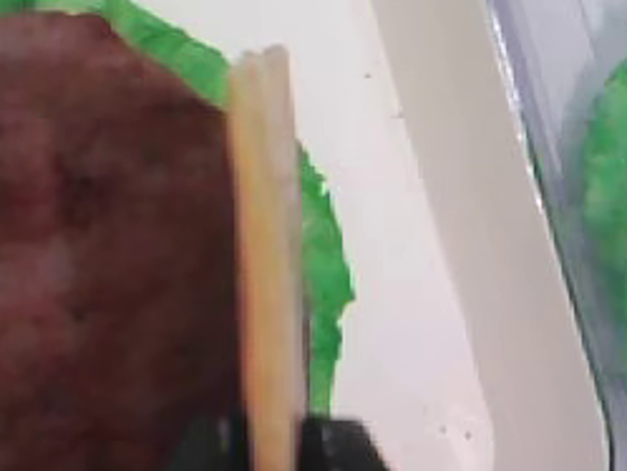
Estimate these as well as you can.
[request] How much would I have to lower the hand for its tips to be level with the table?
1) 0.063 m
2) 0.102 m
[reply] 2
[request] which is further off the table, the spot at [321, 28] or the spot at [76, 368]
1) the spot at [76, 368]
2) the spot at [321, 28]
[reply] 1
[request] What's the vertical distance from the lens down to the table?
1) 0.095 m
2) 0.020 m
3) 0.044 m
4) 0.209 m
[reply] 4
